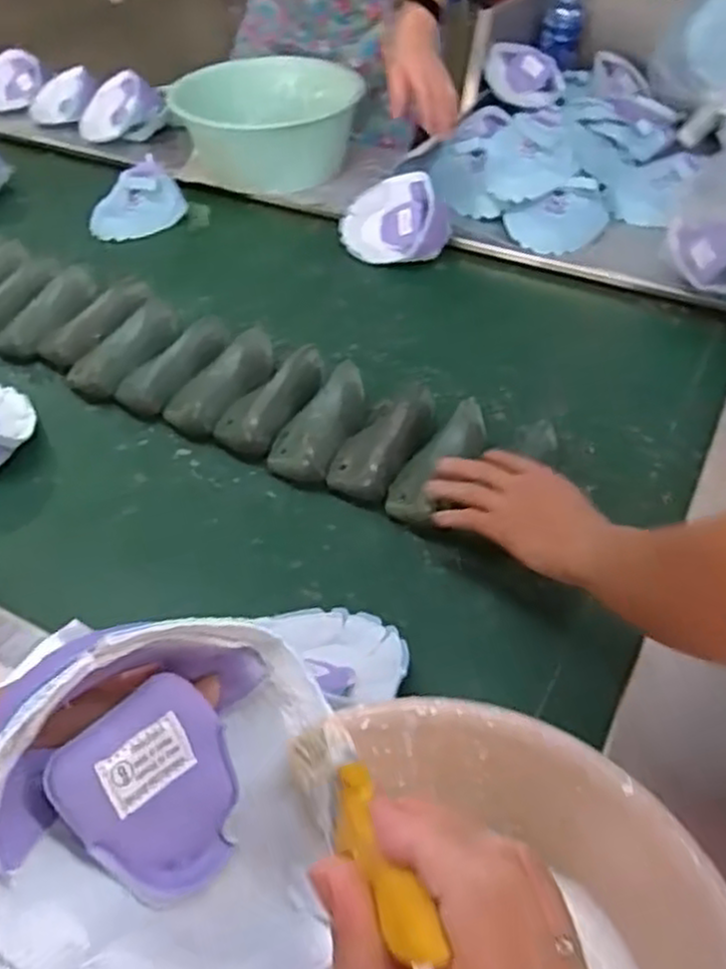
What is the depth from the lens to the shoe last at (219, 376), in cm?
86.7
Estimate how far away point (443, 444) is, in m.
0.739
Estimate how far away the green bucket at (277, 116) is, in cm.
132.7
